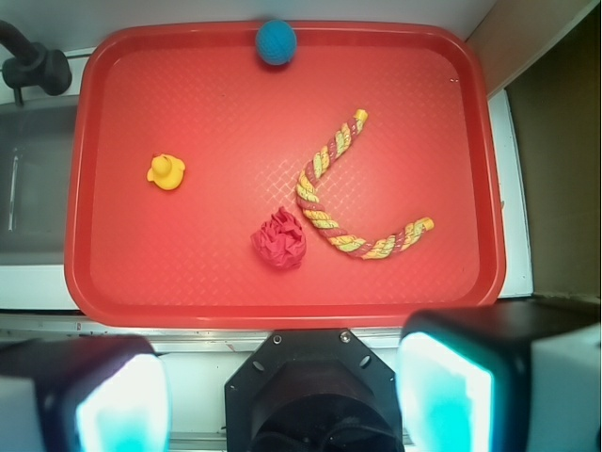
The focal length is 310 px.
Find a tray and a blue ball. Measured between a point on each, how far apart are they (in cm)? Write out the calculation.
Tray: at (188, 282), depth ≈ 29.7 cm
Blue ball: at (276, 40), depth ≈ 30.2 cm
Difference in the image plane ≈ 25.3 cm
Depth difference = 30.2 - 29.7 = 0.5 cm
Distance = sqrt(difference in the image plane^2 + depth difference^2) = sqrt(25.3^2 + 0.5^2) = 25.3 cm
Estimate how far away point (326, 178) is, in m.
0.309
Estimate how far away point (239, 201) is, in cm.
30.6
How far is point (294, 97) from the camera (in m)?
0.320
